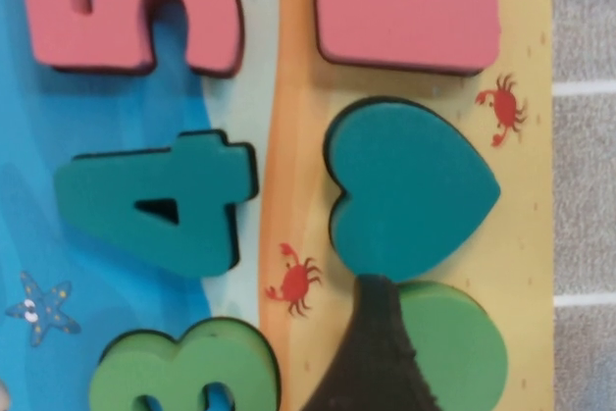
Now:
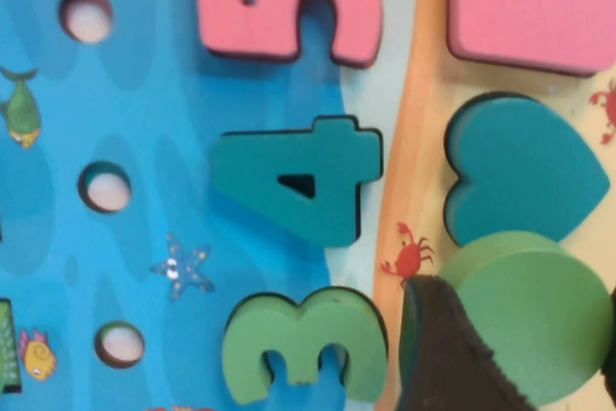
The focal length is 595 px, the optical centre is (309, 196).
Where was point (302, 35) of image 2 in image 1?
[156, 44]
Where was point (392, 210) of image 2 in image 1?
[273, 230]
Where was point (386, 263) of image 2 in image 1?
[271, 288]
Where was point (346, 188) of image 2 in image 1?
[213, 212]
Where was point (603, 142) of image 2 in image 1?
[494, 144]
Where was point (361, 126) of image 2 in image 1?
[230, 140]
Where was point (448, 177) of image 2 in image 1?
[331, 191]
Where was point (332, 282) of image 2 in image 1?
[212, 314]
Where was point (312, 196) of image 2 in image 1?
[176, 222]
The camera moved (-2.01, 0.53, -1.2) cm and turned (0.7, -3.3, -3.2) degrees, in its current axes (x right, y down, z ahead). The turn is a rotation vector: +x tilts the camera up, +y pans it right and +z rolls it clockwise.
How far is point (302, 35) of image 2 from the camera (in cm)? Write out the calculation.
Same point in image 1: (156, 44)
Lens distortion: small
With the camera's turn undone = (156, 44) rotated by (-0.7, 3.3, 3.2) degrees = (201, 46)
Disparity in x = 201 - 302 = -101 px
Pixels from centre = 201 - 309 = -108 px
Depth = (focal length × move right - pixels from centre × move ahead) / disparity = (595 × (-2.01) - (-108) × (-1.2)) / (-101) = (-1195.95 - 129.6) / (-101) = -1325.55 / (-101) = 13.1 cm
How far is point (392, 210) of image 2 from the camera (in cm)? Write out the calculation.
Same point in image 1: (273, 230)
Lens distortion: small
With the camera's turn undone = (273, 230) rotated by (-0.7, 3.3, 3.2) degrees = (305, 236)
Disparity in x = 305 - 392 = -87 px
Pixels from centre = 305 - 309 = -4 px
Depth = (focal length × move right - pixels from centre × move ahead) / disparity = (595 × (-2.01) - (-4) × (-1.2)) / (-87) = (-1195.95 - 4.8) / (-87) = -1200.75 / (-87) = 13.8 cm
